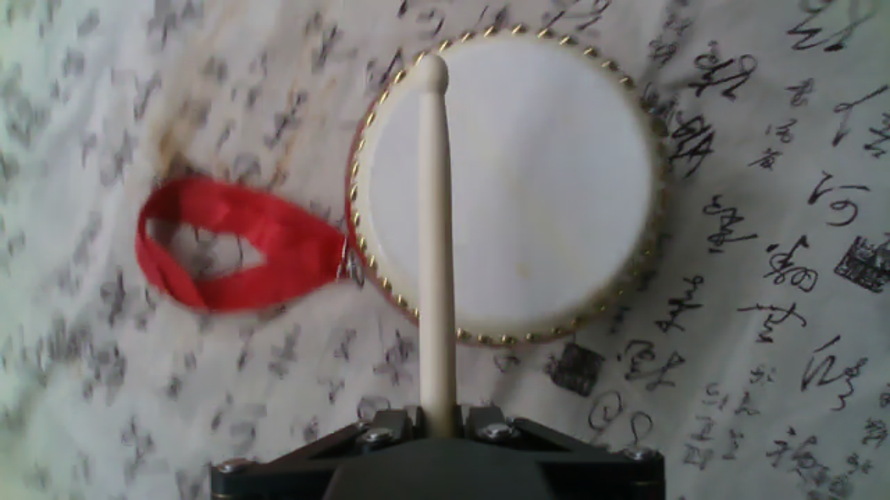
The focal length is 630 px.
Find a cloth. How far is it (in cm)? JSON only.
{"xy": [168, 88], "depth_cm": 43.7}
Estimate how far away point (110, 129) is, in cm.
43.9
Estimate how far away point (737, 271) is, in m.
0.43
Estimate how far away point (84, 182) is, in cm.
44.0
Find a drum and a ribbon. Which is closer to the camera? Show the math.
Drum: pixel (558, 157), depth ≈ 31.6 cm
Ribbon: pixel (205, 203), depth ≈ 43.5 cm
Compare the depths: 31.6 < 43.5
Closer: drum
